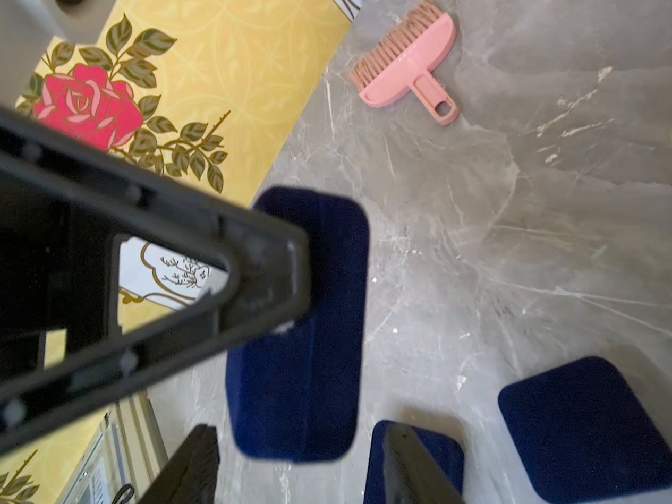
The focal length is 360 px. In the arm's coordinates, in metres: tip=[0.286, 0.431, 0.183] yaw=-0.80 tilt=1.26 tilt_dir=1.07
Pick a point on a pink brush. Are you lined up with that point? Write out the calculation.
Pink brush: pixel (407, 57)
Spot straight below the gripper: (507, 498)
Error right in the image: about 0.030 m (measured parallel to the ground, though from here the point appears left of the landing spot)
Error up in the image: about 0.396 m
Image right, in the arm's axes = (cos(yaw), sin(yaw)) = (cos(-0.80), sin(-0.80)) = (0.697, -0.717)
Image up, in the arm's axes = (-sin(yaw), cos(yaw)) = (0.717, 0.697)
Move = error right * image right + error up * image up = 0.030 * (0.697, -0.717) + 0.396 * (0.717, 0.697) = (0.305, 0.255) m
Target = tip + move = (0.286, 0.431) + (0.305, 0.255) = (0.591, 0.686) m
Length of the move = sqrt(0.305^2 + 0.255^2) = 0.398 m
Lined up (within 0.02 m)? 0.398 >= 0.02, so no
